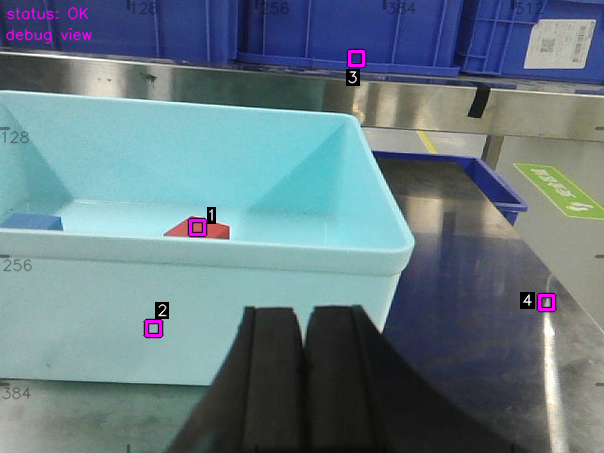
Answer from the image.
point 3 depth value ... 0.756 meters
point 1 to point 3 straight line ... 0.516 meters
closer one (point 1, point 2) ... point 2
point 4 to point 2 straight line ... 0.292 meters
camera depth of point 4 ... 0.364 meters
